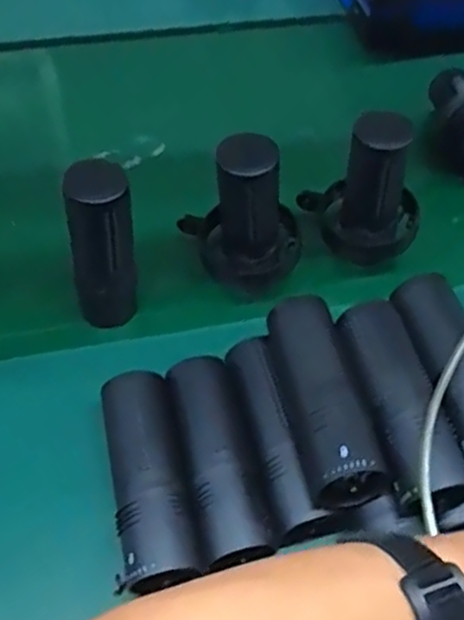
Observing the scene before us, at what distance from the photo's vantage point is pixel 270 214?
632 millimetres

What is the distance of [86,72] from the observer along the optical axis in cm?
153.7

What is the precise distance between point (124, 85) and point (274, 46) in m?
0.357

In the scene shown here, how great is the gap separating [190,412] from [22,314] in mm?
213

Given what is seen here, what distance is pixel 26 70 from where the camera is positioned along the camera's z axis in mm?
1463

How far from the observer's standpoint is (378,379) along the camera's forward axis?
0.512m

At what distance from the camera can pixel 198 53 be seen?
157.0cm

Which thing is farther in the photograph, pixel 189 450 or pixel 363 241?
pixel 363 241

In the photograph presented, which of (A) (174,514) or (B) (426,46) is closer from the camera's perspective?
(A) (174,514)

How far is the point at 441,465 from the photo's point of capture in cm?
47.7

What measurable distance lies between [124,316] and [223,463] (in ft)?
0.658

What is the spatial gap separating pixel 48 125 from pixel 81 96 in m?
0.110

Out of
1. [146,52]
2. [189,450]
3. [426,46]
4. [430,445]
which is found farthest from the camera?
[146,52]

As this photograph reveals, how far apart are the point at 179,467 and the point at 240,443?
5.1 centimetres

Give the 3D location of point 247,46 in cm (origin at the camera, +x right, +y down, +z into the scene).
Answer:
(3.5, -59.4, 153.7)

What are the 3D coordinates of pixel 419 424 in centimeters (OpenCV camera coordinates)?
(13.4, 8.1, 49.1)

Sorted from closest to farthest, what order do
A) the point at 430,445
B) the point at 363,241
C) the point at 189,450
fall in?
the point at 430,445 → the point at 189,450 → the point at 363,241

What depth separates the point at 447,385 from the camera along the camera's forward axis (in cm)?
50.1

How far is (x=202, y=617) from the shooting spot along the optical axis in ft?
0.897

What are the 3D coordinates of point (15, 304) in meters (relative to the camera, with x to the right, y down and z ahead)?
(-0.209, -0.005, 0.669)

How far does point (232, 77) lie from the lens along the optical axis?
5.368 feet

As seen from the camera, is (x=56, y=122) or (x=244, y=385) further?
(x=56, y=122)

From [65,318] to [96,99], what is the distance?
1062 mm
